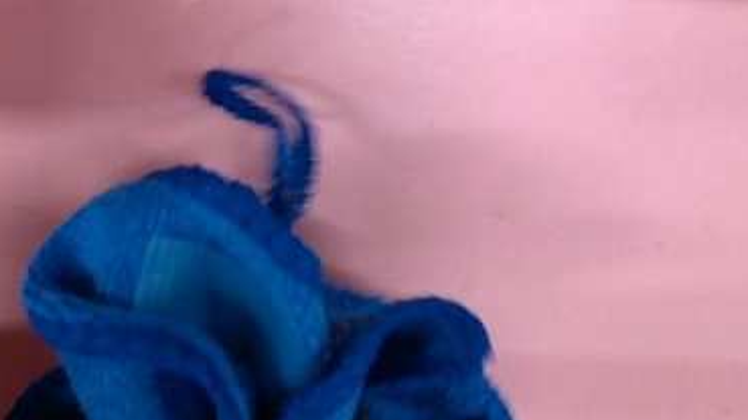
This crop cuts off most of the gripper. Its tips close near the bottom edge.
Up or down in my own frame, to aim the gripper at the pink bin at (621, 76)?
It's up in the gripper's frame.

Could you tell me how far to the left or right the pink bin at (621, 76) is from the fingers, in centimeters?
About 8.2 cm to the right, I think.

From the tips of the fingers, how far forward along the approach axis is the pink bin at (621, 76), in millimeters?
23 mm forward.

